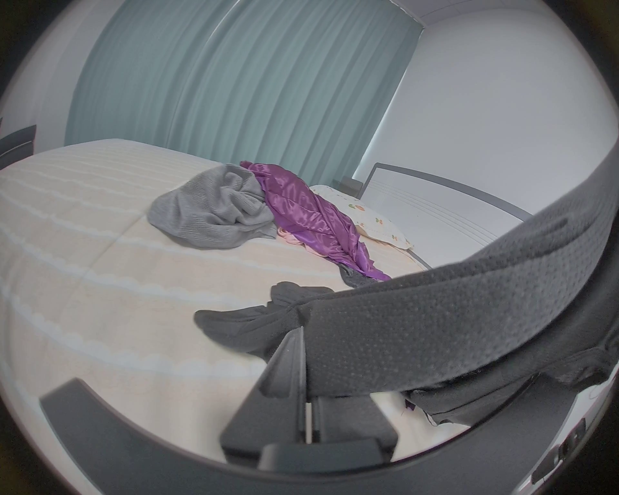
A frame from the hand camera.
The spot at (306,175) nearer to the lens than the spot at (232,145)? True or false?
false
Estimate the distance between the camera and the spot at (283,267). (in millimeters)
274 mm
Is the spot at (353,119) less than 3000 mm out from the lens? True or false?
true
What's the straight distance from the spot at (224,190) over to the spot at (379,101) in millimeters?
1809 mm
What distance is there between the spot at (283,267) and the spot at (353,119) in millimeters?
1640 mm
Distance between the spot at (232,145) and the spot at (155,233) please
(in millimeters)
1334 mm
